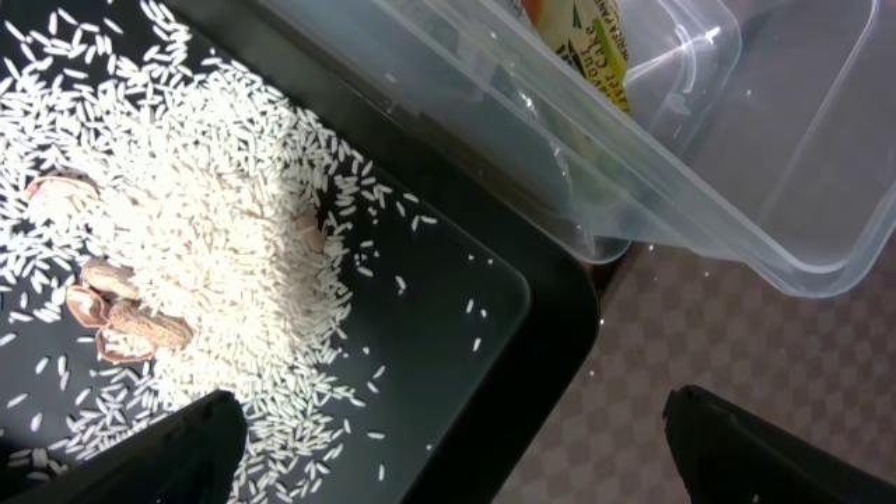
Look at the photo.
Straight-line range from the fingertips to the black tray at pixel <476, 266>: eleven centimetres.
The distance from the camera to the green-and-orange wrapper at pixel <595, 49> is eighteen centimetres.
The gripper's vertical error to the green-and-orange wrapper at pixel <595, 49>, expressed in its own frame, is seven centimetres up.
